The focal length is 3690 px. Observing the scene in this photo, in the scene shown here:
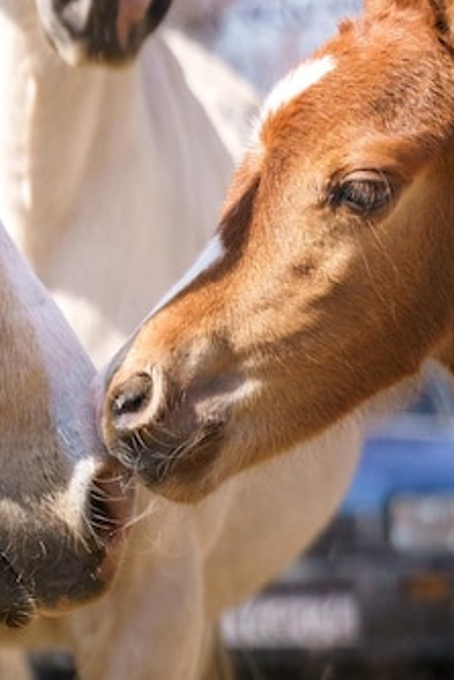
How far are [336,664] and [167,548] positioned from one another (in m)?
10.2

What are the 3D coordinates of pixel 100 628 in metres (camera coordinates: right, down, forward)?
(-0.25, 0.57, 7.32)

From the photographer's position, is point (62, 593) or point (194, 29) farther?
point (194, 29)

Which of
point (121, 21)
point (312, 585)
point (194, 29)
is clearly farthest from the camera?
point (194, 29)

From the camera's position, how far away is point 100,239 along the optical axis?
25.4 feet

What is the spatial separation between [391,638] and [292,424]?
35.9 feet

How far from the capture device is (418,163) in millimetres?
5567

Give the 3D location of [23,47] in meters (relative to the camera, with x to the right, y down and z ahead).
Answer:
(-0.42, -0.61, 7.69)

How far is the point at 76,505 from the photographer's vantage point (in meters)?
4.91

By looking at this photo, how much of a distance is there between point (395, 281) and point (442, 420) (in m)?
14.0

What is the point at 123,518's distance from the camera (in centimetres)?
509

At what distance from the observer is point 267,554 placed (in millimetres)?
9404

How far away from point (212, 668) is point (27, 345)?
5.15 m

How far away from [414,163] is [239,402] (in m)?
0.46

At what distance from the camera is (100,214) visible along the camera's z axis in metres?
7.81

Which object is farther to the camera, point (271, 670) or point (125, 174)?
point (271, 670)

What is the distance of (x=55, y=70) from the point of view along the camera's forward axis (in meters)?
7.66

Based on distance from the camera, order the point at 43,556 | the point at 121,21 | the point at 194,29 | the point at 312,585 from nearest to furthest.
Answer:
the point at 43,556
the point at 121,21
the point at 312,585
the point at 194,29

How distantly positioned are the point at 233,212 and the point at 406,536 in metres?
11.3

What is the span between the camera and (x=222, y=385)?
540cm

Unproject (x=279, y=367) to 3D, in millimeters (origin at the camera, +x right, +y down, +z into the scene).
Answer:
(79, 41, 5469)

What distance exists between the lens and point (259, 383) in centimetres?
546

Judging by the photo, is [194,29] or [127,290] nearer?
[127,290]
